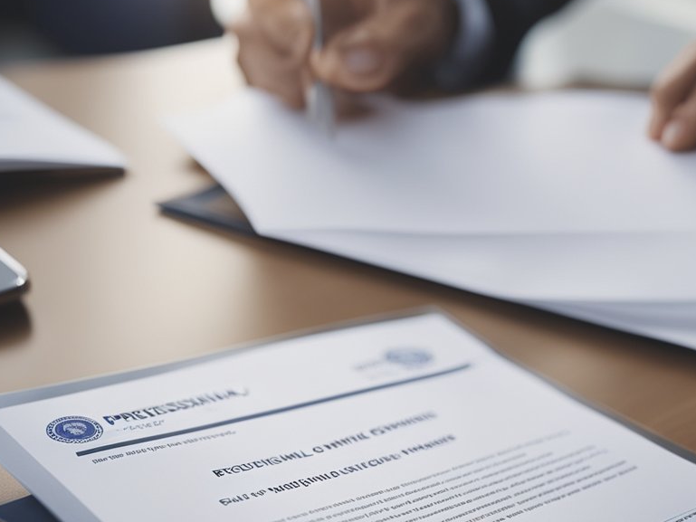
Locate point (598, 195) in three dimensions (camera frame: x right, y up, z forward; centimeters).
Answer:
(16, 4, 62)

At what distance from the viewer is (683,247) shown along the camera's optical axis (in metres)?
0.55

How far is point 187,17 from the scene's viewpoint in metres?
1.82

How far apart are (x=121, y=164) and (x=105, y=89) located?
0.82 ft

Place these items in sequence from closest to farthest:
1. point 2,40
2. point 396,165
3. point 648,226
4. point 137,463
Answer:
point 137,463 < point 648,226 < point 396,165 < point 2,40

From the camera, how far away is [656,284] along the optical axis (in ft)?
1.67

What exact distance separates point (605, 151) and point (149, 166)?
0.34 metres

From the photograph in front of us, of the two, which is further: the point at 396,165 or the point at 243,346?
the point at 396,165

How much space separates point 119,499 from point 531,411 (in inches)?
6.9

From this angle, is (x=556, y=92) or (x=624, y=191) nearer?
(x=624, y=191)

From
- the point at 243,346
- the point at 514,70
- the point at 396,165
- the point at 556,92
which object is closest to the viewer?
the point at 243,346

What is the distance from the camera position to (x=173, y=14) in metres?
1.79

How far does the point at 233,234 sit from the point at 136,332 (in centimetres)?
14

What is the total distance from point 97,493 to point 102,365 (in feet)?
0.43

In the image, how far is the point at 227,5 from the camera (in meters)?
1.99

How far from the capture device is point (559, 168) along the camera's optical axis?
0.66 metres

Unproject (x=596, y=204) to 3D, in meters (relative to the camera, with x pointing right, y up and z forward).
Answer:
(0.16, 0.04, 0.61)

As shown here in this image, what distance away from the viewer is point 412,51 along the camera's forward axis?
83cm

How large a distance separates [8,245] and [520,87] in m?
0.54

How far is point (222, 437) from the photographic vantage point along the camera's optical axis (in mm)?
385

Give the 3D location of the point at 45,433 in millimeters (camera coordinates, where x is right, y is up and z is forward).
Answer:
(-114, -66, 379)

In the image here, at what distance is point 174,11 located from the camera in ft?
5.88

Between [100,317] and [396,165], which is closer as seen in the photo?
[100,317]
